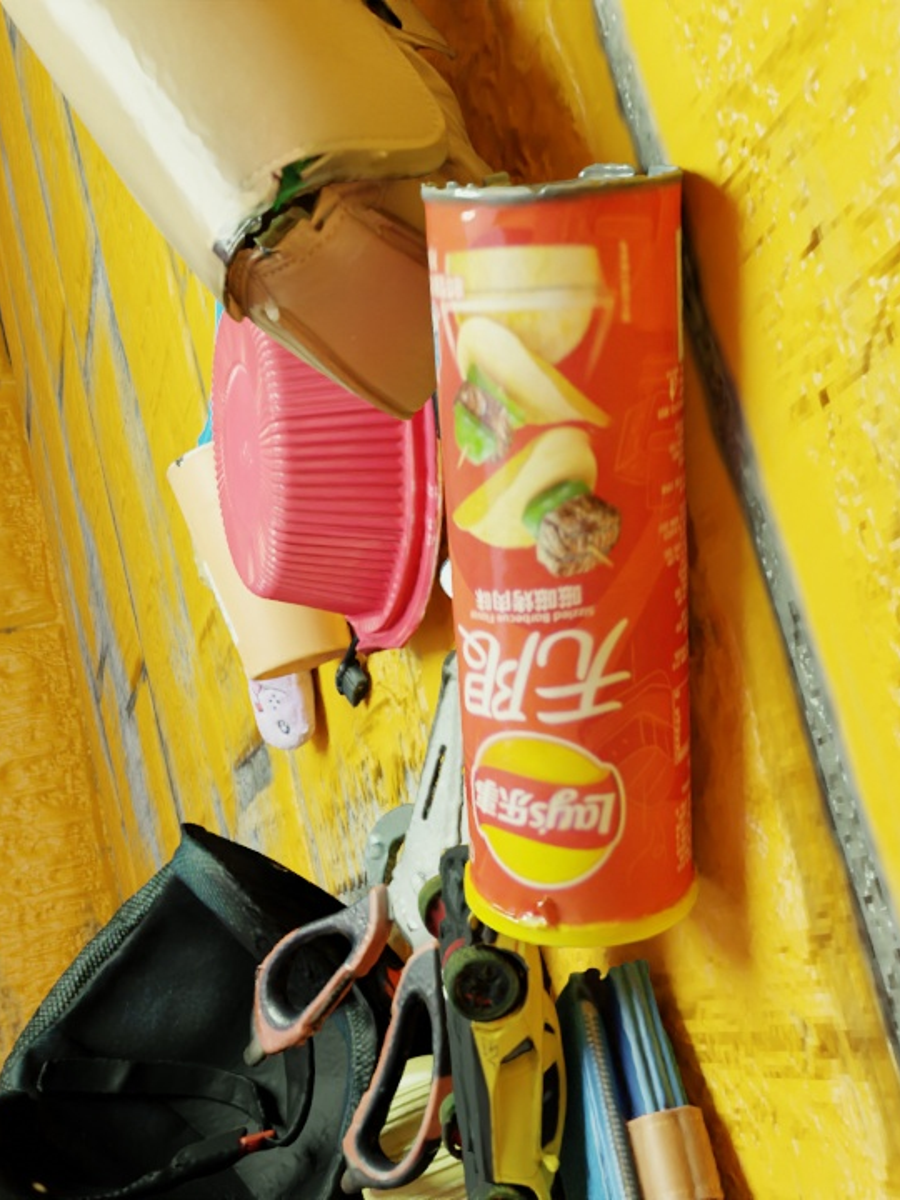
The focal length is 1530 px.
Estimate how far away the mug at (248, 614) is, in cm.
82.2
